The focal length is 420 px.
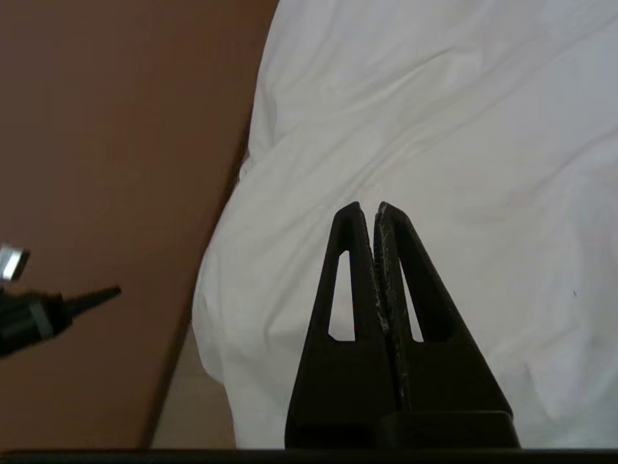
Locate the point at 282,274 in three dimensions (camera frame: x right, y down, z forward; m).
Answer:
(-0.026, 0.044, 0.438)

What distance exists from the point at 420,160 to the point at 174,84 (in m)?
1.21

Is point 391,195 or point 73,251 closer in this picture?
point 391,195

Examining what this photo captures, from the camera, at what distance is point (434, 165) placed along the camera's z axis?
0.37 m

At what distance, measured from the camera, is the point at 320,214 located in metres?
0.43

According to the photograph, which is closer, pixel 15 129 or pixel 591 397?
pixel 591 397

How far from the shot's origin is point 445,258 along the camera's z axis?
1.163 ft

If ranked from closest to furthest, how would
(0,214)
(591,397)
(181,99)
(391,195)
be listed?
1. (591,397)
2. (391,195)
3. (0,214)
4. (181,99)

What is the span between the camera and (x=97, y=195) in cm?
112.3

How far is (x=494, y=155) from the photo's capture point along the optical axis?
1.132 feet

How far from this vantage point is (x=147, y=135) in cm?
127.0

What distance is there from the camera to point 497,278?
1.089ft

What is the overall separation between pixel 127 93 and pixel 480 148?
3.763 feet

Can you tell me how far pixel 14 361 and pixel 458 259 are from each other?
987 mm

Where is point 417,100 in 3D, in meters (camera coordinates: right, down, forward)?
(0.105, -0.126, 0.391)

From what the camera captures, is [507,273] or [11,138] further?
[11,138]

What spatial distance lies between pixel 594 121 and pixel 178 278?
1.21 meters

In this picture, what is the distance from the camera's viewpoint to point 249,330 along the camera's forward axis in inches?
17.82

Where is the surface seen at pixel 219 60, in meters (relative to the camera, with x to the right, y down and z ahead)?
(-0.330, -0.638, 1.574)

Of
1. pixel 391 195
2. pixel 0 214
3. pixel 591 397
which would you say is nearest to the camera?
pixel 591 397

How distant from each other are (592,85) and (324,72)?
28.0cm

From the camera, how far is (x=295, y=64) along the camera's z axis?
522mm

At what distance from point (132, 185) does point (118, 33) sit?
435 mm
